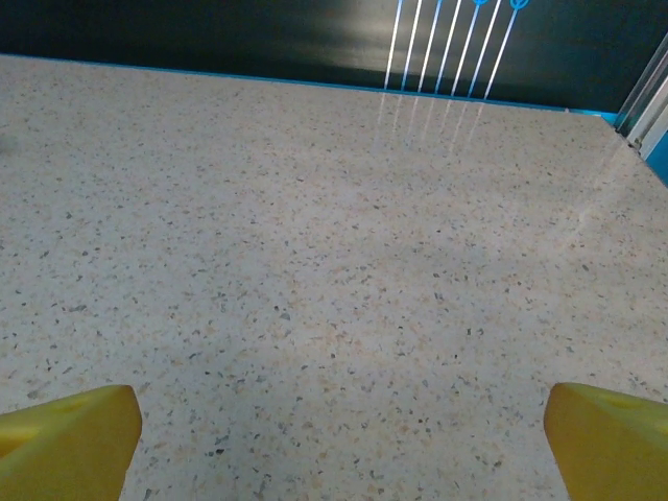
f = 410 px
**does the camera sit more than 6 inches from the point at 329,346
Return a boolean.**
True

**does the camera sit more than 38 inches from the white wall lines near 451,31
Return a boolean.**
False

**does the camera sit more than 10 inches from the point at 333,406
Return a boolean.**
False

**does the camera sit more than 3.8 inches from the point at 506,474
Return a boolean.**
True

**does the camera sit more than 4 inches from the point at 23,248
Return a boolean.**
True

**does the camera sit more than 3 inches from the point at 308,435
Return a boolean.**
True

